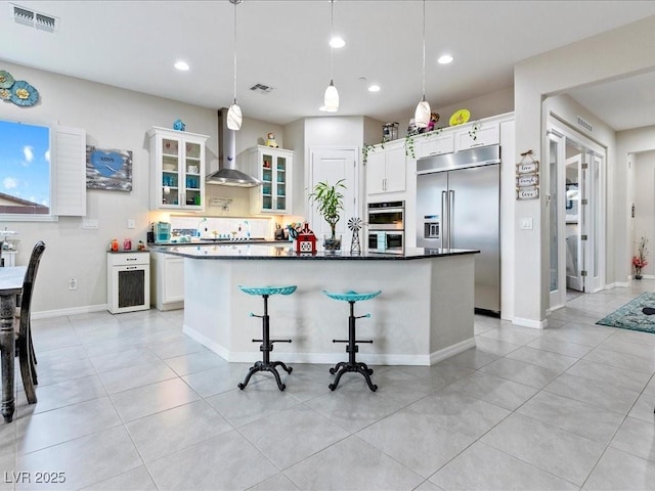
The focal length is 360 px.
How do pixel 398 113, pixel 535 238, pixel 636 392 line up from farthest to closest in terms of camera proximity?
1. pixel 398 113
2. pixel 535 238
3. pixel 636 392

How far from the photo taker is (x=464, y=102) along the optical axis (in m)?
5.33

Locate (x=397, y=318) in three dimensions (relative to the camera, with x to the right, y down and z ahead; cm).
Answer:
(57, 59, 289)

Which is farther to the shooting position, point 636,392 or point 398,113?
point 398,113

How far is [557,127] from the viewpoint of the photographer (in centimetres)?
467

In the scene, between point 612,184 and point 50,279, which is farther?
point 612,184

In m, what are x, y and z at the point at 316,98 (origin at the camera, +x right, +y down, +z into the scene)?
(-0.16, -2.15, 5.26)

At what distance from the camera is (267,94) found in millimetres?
5133

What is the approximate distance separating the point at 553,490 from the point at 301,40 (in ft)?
13.0

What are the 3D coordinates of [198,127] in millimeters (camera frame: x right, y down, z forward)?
(-2025, -1849, 5609)

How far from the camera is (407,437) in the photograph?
1.86 metres

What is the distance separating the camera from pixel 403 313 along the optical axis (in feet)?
9.48

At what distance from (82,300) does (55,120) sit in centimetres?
226

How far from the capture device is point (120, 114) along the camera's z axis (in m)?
4.87

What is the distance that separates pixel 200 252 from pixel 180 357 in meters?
0.91

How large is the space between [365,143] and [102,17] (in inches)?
153

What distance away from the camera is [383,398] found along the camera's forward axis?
2295 millimetres

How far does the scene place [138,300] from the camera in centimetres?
477

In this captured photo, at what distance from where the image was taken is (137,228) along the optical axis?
16.6 ft

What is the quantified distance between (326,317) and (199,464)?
4.78ft

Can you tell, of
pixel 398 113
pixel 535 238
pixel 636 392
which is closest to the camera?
pixel 636 392

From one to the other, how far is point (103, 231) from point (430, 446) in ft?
15.6

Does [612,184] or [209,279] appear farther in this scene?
[612,184]
